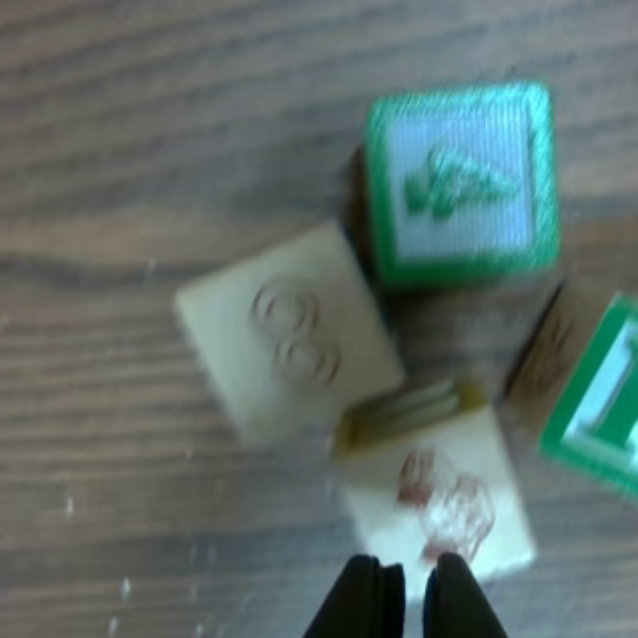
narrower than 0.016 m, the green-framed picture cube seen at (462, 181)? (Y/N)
N
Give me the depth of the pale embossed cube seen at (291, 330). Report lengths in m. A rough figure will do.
about 0.11 m
